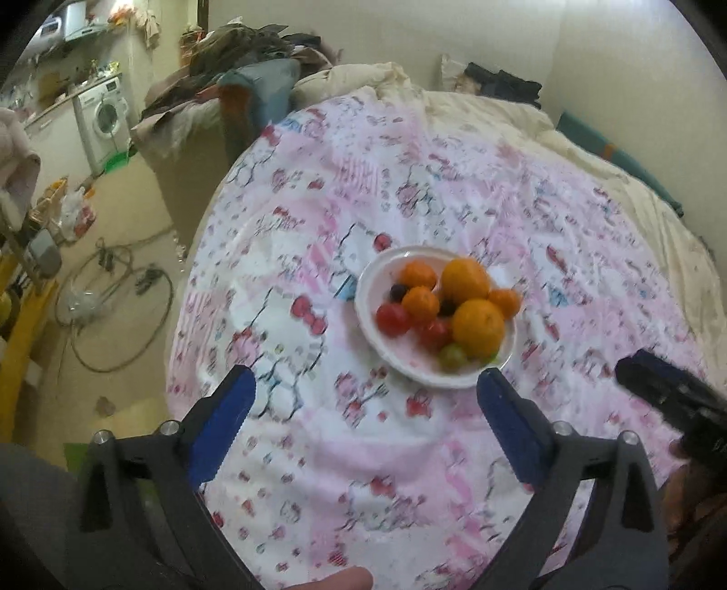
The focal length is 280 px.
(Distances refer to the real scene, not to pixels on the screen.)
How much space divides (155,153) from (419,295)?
760 millimetres

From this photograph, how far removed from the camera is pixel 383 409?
0.806 ft

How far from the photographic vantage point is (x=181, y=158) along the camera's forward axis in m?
0.557

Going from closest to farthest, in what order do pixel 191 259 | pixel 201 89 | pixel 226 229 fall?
pixel 191 259 → pixel 226 229 → pixel 201 89

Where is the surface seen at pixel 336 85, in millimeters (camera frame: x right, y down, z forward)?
(-88, -648, 704)

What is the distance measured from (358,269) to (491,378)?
10.36 inches

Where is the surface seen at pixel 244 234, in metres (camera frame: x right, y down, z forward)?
(-0.170, -0.081, 0.365)

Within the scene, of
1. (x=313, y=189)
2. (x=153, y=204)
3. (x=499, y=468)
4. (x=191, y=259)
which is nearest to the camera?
(x=499, y=468)

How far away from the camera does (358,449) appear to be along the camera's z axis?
0.215m

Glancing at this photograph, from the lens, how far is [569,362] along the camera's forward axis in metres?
0.303

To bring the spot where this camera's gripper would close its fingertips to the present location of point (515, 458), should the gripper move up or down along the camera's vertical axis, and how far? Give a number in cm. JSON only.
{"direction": "down", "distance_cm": 1.9}

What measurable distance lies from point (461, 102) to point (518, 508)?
1412 millimetres

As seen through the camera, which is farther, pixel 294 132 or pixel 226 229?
pixel 294 132

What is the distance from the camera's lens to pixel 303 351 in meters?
0.256

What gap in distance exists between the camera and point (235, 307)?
10.87 inches

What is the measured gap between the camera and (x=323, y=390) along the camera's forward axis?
24.3 cm

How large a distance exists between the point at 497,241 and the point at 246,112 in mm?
475

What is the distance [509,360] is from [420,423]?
139 mm

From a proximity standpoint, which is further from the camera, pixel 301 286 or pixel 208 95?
pixel 208 95

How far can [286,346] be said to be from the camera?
0.837 feet

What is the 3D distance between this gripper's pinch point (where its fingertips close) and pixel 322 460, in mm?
132

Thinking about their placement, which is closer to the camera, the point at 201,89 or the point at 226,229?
the point at 226,229

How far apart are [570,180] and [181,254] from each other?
1.435 metres

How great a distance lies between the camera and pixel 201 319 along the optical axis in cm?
29.7

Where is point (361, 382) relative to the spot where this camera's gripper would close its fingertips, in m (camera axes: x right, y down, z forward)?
(-0.004, 0.053, 0.129)

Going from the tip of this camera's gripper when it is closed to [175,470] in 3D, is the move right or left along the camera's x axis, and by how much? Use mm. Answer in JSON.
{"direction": "left", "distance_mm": 47}

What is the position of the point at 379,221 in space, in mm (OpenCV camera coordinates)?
(22, -105, 411)
